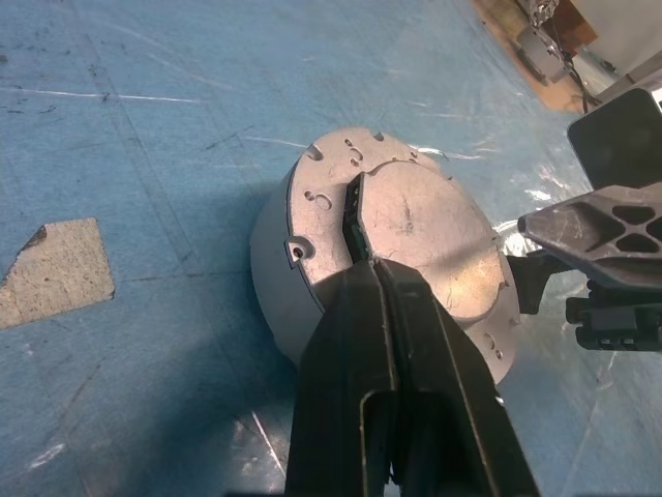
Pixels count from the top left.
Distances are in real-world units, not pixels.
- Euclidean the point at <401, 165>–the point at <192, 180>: 71 millimetres
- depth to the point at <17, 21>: 129 millimetres
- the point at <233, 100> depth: 171 millimetres
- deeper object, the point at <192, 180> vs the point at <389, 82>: the point at <389, 82>
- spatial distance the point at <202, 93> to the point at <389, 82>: 152 millimetres
